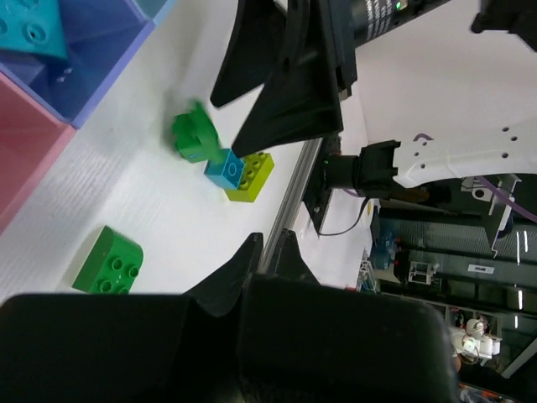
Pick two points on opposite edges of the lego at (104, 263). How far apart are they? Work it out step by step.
True span ≈ 3.6 cm
Opposite edges: (88, 255), (134, 280)
Span in pixels = √((134 - 88)² + (280 - 255)²) = 52 px
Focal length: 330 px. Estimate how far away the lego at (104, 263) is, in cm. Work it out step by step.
Distance = focal length · true span / span in pixels = 330 · 3.6 / 52 = 22.8 cm
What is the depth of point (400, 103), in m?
0.78
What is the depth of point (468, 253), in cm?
420.3
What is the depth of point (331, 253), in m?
0.72
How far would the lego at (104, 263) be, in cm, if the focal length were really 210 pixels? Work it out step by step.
Distance = focal length · true span / span in pixels = 210 · 3.6 / 52 = 14.5 cm
